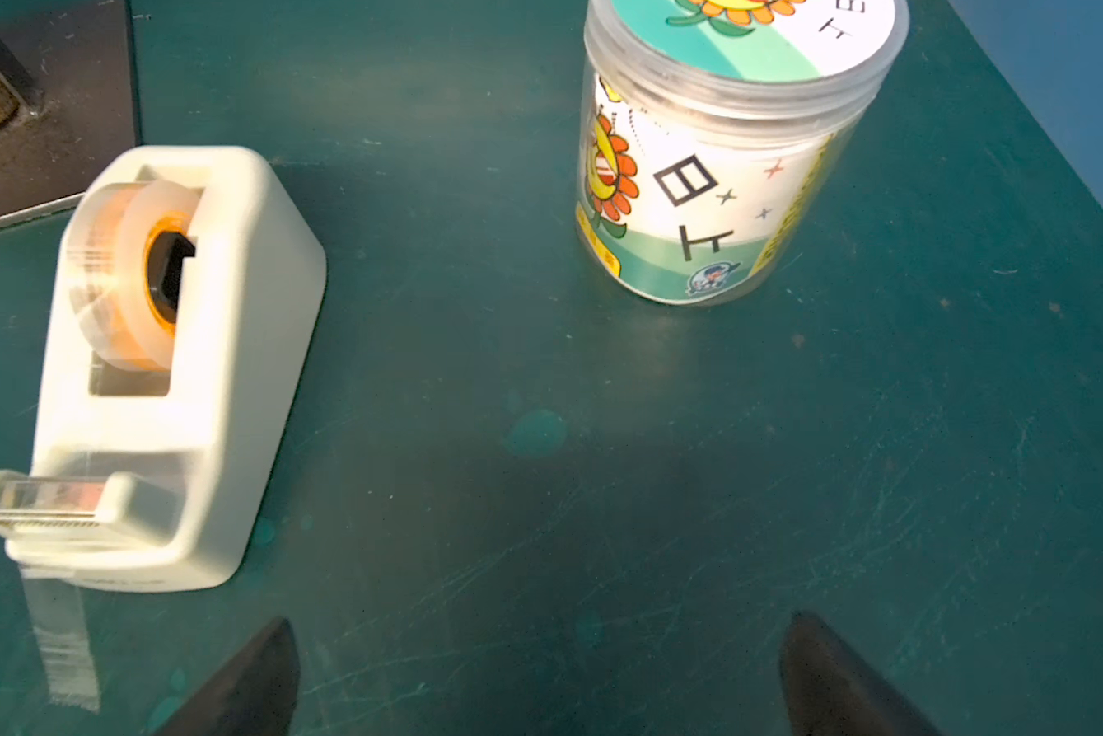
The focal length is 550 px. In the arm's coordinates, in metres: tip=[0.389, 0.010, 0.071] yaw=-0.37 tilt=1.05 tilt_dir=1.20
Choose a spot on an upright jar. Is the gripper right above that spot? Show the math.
Upright jar: pixel (730, 115)
Going straight down, the gripper lands at: (524, 700)
Gap right in the picture: about 0.054 m
Gap up in the picture: about 0.125 m
Picture right, in the arm's axes = (cos(yaw), sin(yaw)) = (cos(-0.37), sin(-0.37)) = (0.932, -0.362)
Picture up, in the arm's axes = (-sin(yaw), cos(yaw)) = (0.362, 0.932)
Move = gap right * picture right + gap up * picture up = 0.054 * (0.932, -0.362) + 0.125 * (0.362, 0.932) = (0.096, 0.097) m
Target = tip + move = (0.389, 0.010) + (0.096, 0.097) = (0.485, 0.107) m
Distance to move = sqrt(0.096^2 + 0.097^2) = 0.136 m
Lined up (within 0.02 m)? 0.136 >= 0.02, so no
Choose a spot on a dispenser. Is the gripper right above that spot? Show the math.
Dispenser: pixel (174, 355)
Going straight down, the gripper lands at: (524, 700)
Gap right in the picture: about -0.103 m
Gap up in the picture: about 0.077 m
Picture right, in the arm's axes = (cos(yaw), sin(yaw)) = (cos(-0.37), sin(-0.37)) = (0.932, -0.362)
Picture up, in the arm's axes = (-sin(yaw), cos(yaw)) = (0.362, 0.932)
Move = gap right * picture right + gap up * picture up = -0.103 * (0.932, -0.362) + 0.077 * (0.362, 0.932) = (-0.068, 0.109) m
Target = tip + move = (0.389, 0.010) + (-0.068, 0.109) = (0.321, 0.119) m
Distance to move = sqrt((-0.068)^2 + 0.109^2) = 0.128 m
Lined up (within 0.02 m)? 0.128 >= 0.02, so no
